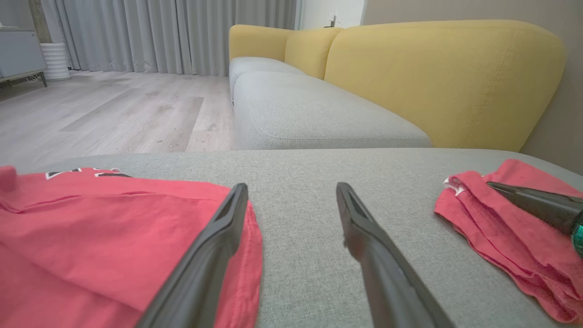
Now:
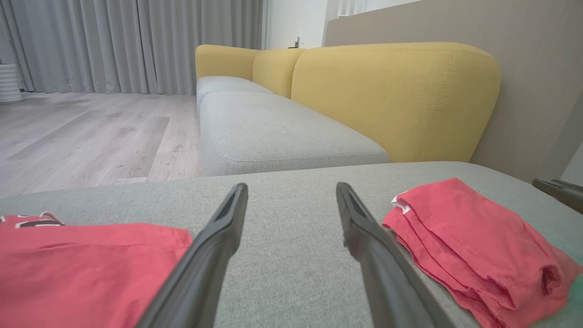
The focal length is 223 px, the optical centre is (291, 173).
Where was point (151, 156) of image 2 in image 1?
[188, 133]
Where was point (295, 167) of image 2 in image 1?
[333, 147]
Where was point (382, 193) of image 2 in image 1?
[432, 175]
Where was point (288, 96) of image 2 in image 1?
[322, 78]
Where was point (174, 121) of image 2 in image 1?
[208, 101]
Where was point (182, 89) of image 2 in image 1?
[215, 70]
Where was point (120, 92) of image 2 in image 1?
[157, 72]
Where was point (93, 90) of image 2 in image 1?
[132, 69]
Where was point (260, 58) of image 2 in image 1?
[293, 38]
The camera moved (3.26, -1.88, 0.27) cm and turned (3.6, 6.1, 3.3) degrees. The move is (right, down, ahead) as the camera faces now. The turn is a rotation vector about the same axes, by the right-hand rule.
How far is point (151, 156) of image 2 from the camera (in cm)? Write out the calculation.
Match in image 1: (188, 133)
Lens distortion: small
Corrected for the turn = (188, 133) rotated by (-3.6, -6.1, -3.3) degrees = (157, 152)
Shift in x = 157 - 151 = 6 px, too small to triangulate
Estimated depth ~ 123.6 cm
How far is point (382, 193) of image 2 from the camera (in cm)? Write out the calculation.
Match in image 1: (432, 175)
Lens distortion: small
Corrected for the turn = (432, 175) rotated by (-3.6, -6.1, -3.3) degrees = (401, 182)
Shift in x = 401 - 382 = 19 px
Pixels from centre = 401 - 291 = 110 px
Depth = (focal length * move right - pixels from centre * move ahead) / shift = (223 * 3.26 - 110 * 0.27) / 19 = (726.98 - 29.7) / 19 = 697.28 / 19 = 36.7 cm
